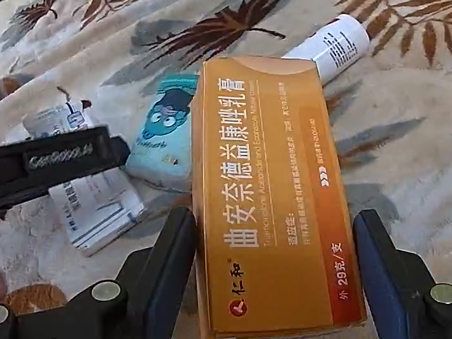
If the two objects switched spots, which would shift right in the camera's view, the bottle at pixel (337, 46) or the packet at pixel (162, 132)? the packet
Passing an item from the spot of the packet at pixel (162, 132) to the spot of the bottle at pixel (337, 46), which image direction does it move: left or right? right
